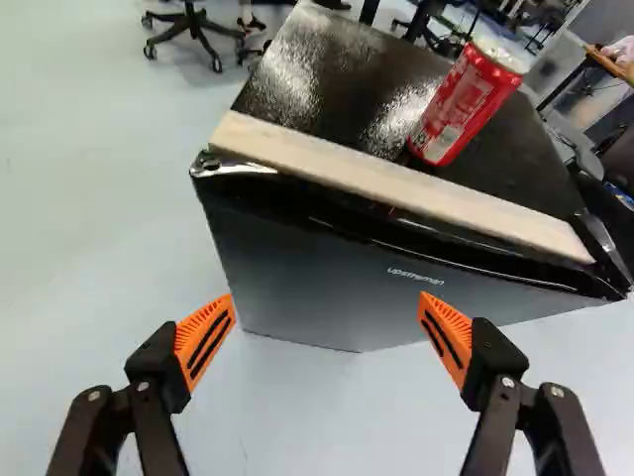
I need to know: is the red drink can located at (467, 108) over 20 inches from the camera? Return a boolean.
false
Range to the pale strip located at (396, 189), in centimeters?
~23.4 centimeters
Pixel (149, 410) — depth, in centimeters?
~9.4 centimeters
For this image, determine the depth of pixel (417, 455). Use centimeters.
~82.2 centimeters
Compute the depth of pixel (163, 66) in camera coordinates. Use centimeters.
~141.7 centimeters
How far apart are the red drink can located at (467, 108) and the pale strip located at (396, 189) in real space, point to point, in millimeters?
~94 millimeters
